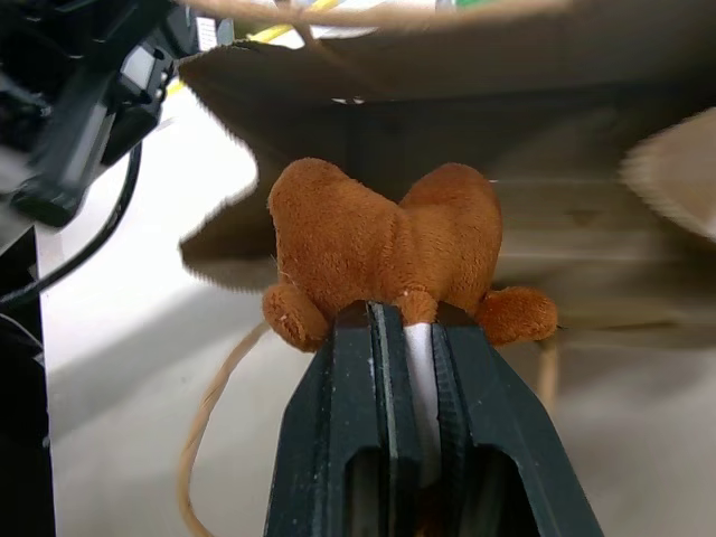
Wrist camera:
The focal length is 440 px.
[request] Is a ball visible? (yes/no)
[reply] no
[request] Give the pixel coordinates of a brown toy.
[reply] x=392, y=239
